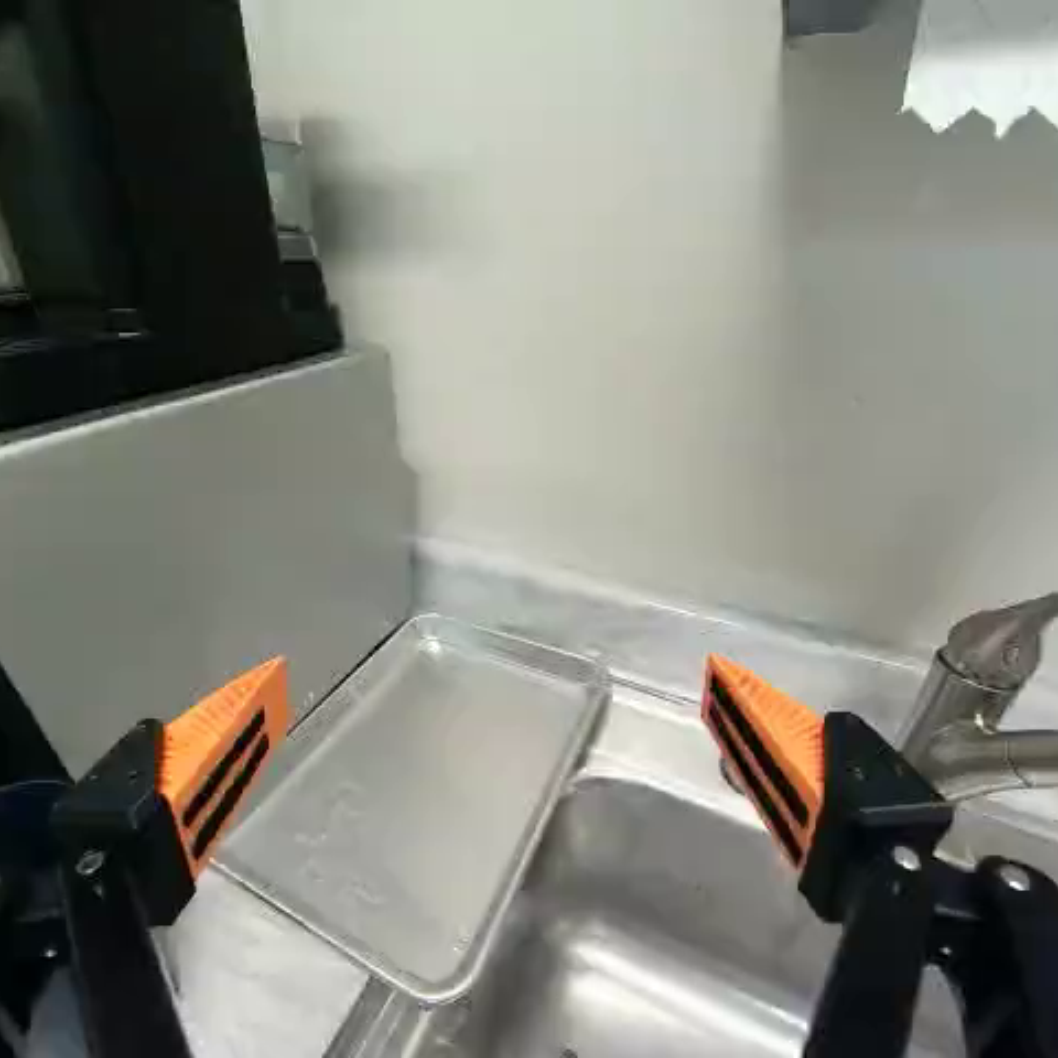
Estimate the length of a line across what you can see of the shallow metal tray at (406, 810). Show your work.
True size ≈ 31.4 cm
Edges: (333, 941), (505, 636)
Size in pixels = √((505 − 333)² + (941 − 636)²) = 350 px
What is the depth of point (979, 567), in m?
0.40
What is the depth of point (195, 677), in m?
0.36
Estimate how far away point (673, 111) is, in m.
0.36
